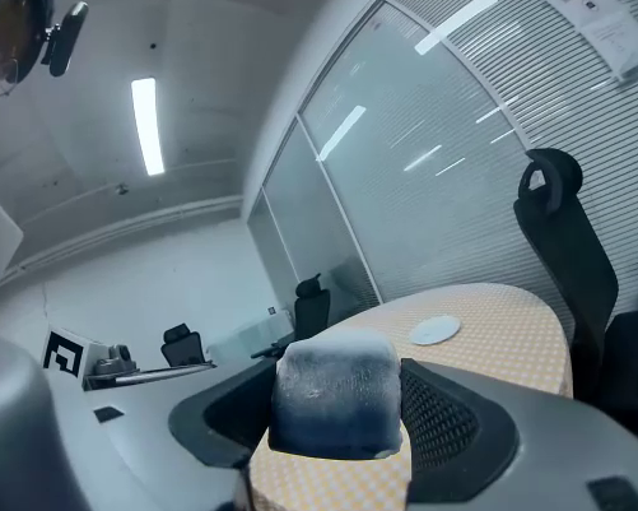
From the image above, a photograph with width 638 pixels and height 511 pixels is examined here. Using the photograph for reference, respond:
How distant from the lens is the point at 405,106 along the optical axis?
0.799 m

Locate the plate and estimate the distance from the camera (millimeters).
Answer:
(434, 328), 477 millimeters

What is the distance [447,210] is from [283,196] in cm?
160.0

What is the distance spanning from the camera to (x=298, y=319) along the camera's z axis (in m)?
1.631

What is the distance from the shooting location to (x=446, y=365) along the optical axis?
31.8 cm

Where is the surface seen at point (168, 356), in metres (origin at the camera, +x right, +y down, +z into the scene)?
(-1.748, 1.117, 1.759)

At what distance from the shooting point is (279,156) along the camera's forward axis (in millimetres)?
1858

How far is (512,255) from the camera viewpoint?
1.953 ft

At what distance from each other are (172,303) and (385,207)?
10.095 ft

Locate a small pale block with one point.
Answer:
(339, 396)

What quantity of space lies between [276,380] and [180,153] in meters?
3.555

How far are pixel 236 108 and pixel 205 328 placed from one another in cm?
312.2

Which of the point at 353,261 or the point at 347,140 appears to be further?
the point at 353,261

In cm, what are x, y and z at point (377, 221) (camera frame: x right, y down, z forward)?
(36.1, -21.7, 115.5)

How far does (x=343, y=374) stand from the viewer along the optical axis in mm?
86

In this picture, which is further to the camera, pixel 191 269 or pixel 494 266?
pixel 191 269

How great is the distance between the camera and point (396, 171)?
95.9 cm

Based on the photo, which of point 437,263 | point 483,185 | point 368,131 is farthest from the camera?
point 368,131

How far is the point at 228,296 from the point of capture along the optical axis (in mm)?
2801
